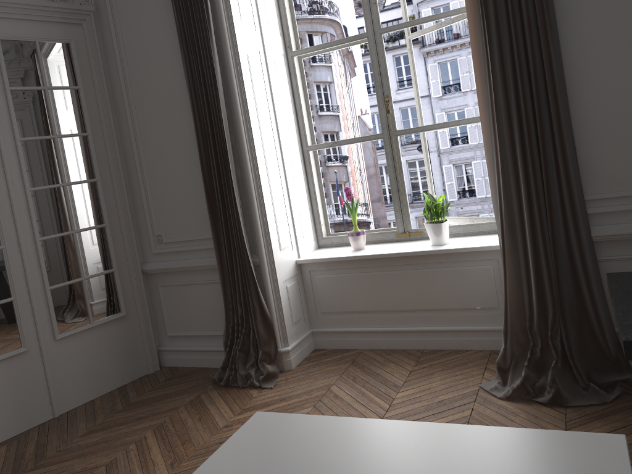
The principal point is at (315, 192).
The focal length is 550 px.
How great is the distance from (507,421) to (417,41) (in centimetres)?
496

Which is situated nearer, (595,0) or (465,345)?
(595,0)

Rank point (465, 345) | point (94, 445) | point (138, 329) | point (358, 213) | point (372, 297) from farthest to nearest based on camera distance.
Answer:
point (358, 213) → point (138, 329) → point (372, 297) → point (465, 345) → point (94, 445)

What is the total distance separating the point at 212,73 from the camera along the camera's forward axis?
3.63 m

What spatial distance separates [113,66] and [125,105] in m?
0.31

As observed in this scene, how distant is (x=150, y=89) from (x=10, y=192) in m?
1.17

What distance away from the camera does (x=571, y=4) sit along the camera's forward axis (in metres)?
2.79

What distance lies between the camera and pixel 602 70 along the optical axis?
9.11 ft

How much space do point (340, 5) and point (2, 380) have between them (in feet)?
17.8

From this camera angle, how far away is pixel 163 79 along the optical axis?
3.92m

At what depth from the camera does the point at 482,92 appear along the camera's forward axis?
2.92 metres

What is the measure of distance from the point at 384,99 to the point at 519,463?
3100 mm

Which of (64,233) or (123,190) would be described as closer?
(64,233)

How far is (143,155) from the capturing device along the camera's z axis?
4085mm

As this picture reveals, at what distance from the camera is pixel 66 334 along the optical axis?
3677 millimetres

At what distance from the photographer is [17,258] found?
138 inches

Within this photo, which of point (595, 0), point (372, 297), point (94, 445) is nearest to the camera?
point (595, 0)

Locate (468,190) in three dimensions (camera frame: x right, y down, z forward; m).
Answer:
(1.85, -0.03, 6.63)

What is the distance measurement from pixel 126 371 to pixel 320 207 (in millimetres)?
1887

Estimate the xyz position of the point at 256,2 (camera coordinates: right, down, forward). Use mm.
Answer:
(-428, -1366, 3923)

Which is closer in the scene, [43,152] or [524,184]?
[524,184]

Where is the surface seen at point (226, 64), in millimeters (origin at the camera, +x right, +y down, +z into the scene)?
(-592, -851, 3622)

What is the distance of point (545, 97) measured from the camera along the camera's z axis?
111 inches
